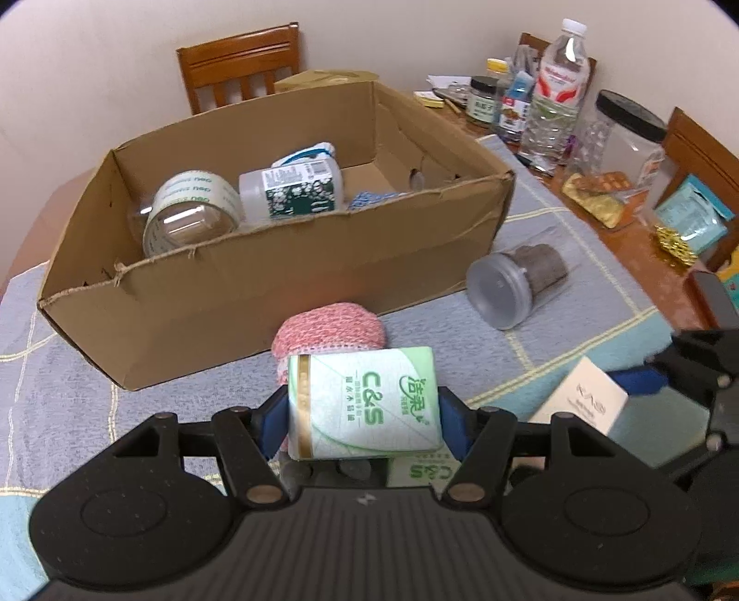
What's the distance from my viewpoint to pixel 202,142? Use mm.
approximately 282 mm
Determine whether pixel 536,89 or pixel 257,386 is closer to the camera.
pixel 257,386
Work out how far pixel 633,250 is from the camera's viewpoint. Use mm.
approximately 302 mm
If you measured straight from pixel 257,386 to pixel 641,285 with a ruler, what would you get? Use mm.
approximately 367 mm
